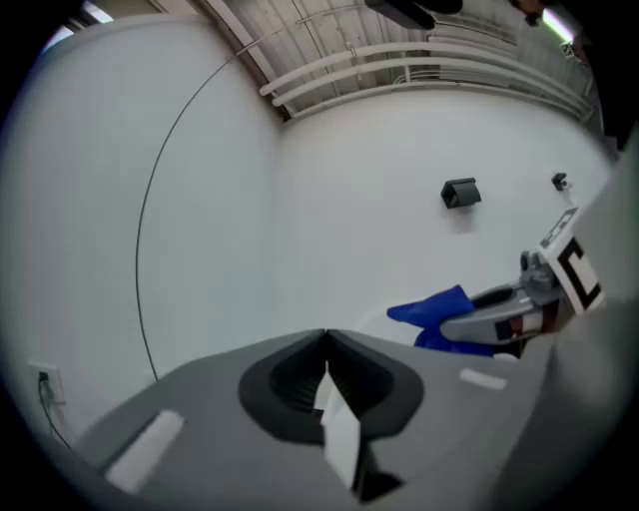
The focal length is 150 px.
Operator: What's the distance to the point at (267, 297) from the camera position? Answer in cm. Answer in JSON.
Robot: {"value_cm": 80.9}
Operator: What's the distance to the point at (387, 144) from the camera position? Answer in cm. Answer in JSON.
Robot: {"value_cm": 92.3}
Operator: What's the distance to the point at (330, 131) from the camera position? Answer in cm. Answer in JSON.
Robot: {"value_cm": 114.7}
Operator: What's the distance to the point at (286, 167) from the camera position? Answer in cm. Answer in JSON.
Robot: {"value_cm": 118.1}
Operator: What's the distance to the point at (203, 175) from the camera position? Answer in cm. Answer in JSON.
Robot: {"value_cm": 54.1}
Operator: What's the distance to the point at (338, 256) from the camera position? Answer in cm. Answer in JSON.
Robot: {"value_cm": 85.4}
